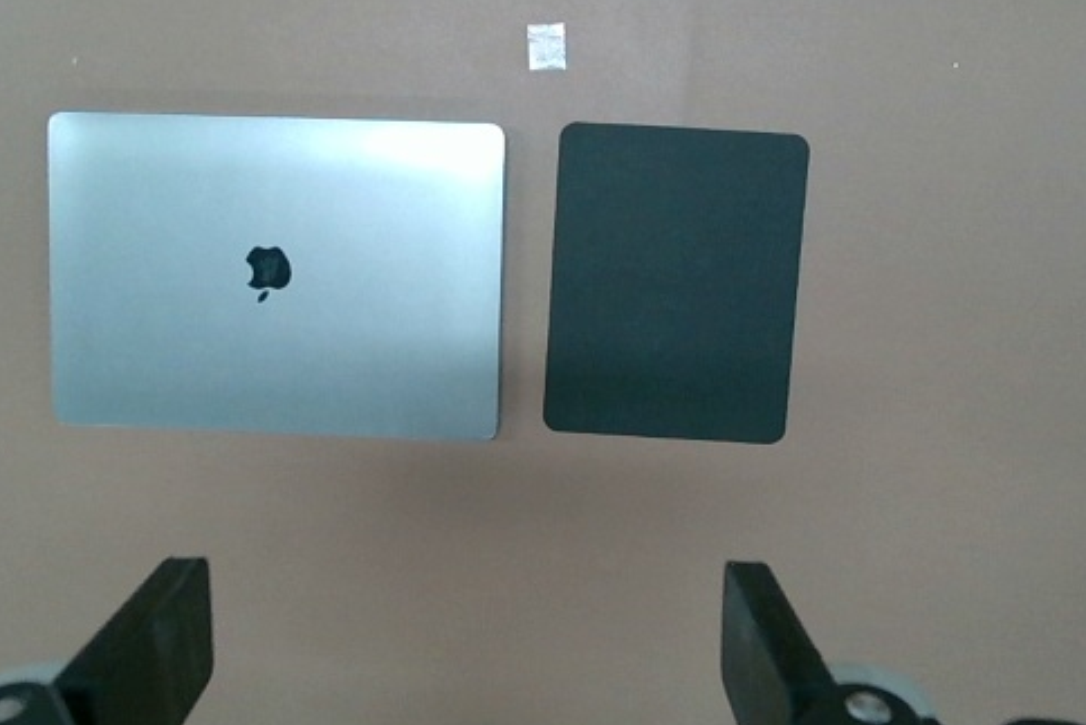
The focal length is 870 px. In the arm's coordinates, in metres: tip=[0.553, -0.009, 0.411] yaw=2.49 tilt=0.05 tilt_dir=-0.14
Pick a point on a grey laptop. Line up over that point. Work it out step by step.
Grey laptop: at (263, 274)
Where the gripper would land: (536, 274)
Gap right in the picture ≈ -0.182 m
Gap up in the picture ≈ 0.002 m
Picture right, in the arm's axes = (cos(yaw), sin(yaw)) = (cos(2.49), sin(2.49)) = (-0.795, 0.606)
Picture up, in the arm's axes = (-sin(yaw), cos(yaw)) = (-0.606, -0.795)
Move = gap right * picture right + gap up * picture up = -0.182 * (-0.795, 0.606) + 0.002 * (-0.606, -0.795) = (0.143, -0.112) m
Goal = tip + move = (0.553, -0.009) + (0.143, -0.112) = (0.696, -0.121) m
Distance to move = sqrt(0.143^2 + (-0.112)^2) = 0.182 m
Lined up before the move (within 0.02 m)? 0.182 >= 0.02, so no
